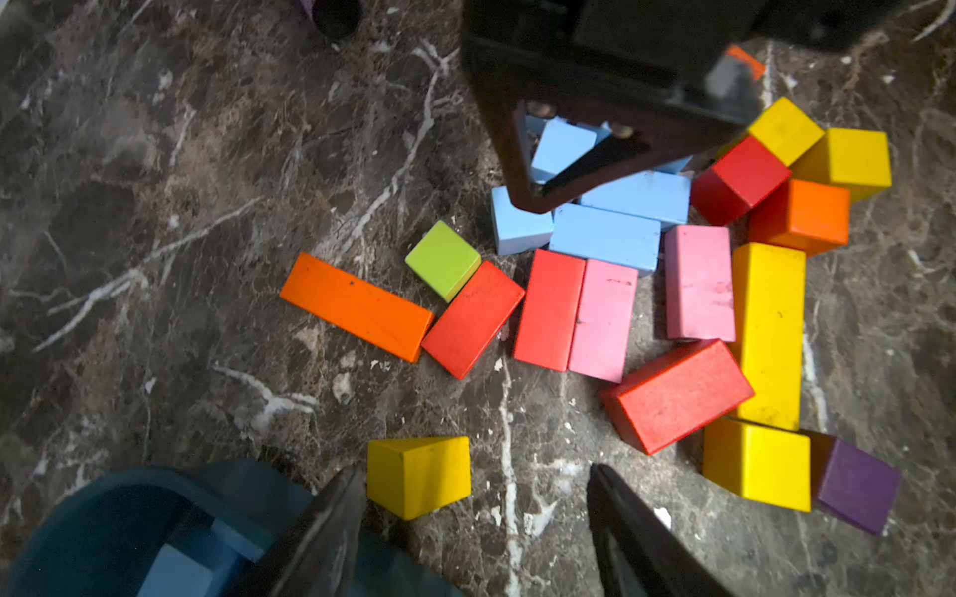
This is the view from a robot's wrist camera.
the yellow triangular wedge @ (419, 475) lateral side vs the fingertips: left
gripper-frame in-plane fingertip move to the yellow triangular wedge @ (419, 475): left 0.025 m / down 0.064 m
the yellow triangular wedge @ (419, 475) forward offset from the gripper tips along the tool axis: 0.047 m
